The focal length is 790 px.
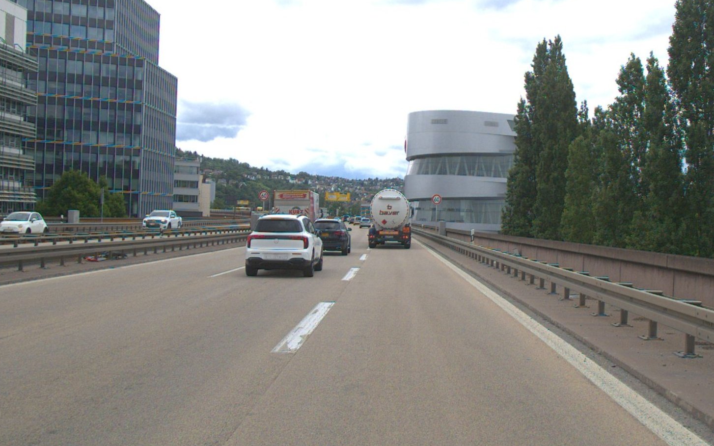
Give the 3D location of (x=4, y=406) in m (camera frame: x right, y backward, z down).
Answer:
(-2.86, -6.65, 1.43)

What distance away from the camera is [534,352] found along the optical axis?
9.58m

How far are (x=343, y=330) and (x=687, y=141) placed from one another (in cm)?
3255

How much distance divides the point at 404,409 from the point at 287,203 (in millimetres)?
48971

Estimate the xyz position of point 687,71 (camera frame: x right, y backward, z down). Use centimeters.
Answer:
(1683, -3941, -736)

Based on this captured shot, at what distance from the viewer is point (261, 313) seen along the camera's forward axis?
13.4 meters

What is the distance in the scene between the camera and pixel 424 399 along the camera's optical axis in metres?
6.92

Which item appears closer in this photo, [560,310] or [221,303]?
[560,310]

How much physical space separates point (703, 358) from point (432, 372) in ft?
10.1

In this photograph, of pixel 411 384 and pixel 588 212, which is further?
pixel 588 212

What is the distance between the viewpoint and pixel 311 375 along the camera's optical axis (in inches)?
318

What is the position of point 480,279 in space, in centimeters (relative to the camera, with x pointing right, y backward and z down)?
(346, -2209, 152)

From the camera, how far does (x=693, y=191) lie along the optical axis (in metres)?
38.7

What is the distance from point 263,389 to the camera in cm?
732

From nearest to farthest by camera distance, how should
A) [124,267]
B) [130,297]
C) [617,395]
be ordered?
[617,395] < [130,297] < [124,267]

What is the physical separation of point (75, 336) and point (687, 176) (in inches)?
1372

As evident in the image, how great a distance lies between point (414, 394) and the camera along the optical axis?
7193mm

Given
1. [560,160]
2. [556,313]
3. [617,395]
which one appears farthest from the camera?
[560,160]

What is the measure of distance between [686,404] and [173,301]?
1051 centimetres

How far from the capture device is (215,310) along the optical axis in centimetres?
1379

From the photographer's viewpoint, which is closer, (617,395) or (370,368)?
(617,395)

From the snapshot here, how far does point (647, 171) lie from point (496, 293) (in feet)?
84.1

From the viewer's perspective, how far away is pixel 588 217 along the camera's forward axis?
59088 millimetres
